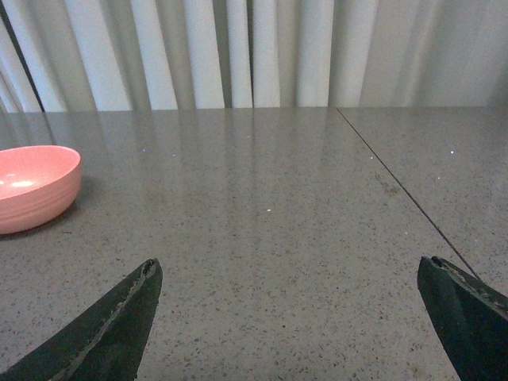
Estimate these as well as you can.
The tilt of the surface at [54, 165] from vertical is 15 degrees.
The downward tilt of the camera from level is 30 degrees.
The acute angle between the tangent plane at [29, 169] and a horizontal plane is 74 degrees.
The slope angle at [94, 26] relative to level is 87 degrees.
